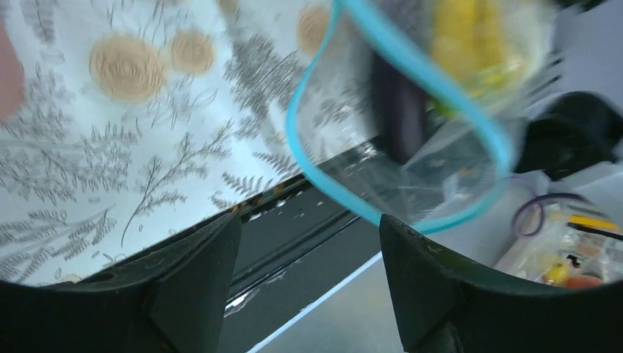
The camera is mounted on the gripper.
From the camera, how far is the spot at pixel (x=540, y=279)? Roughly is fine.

56 cm

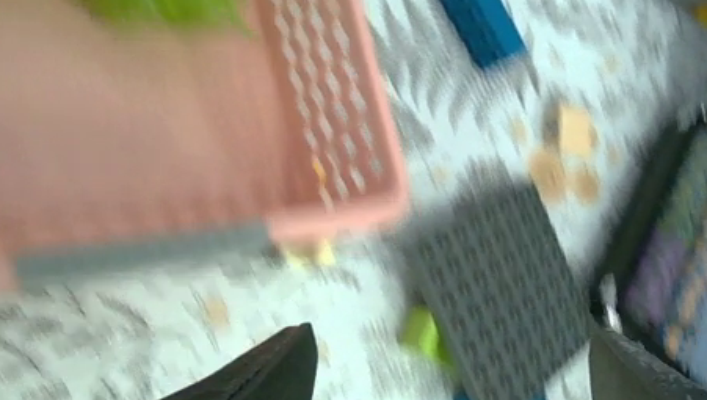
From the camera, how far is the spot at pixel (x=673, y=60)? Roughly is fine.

57 cm

